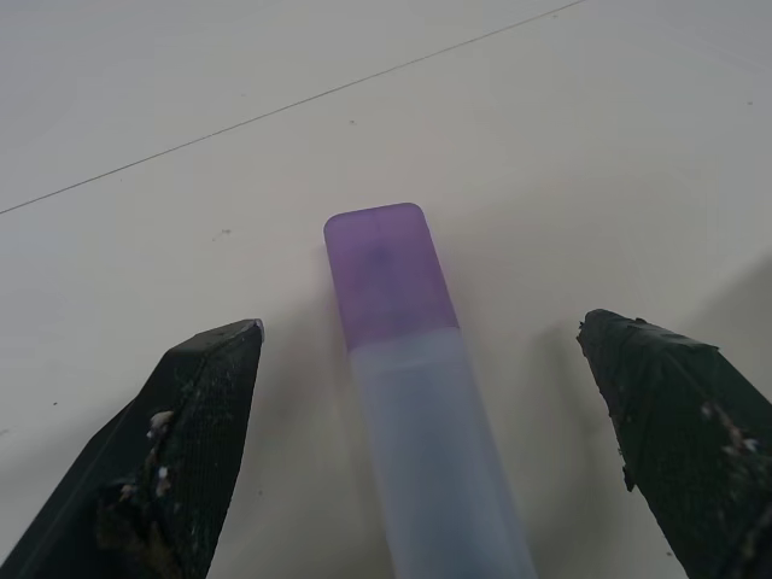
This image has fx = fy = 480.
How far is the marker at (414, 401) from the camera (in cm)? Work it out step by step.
Actual span ~ 2.5 cm
Edge pixels: (366, 416), (474, 385)
Span in the image = sqrt((474 - 366)**2 + (416 - 385)**2) = 112 px
Depth = focal length * actual span / span in the image = 480 * 2.5 / 112 = 10.7 cm
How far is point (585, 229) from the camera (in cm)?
13.7
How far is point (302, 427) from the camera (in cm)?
10.9
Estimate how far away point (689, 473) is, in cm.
6.7
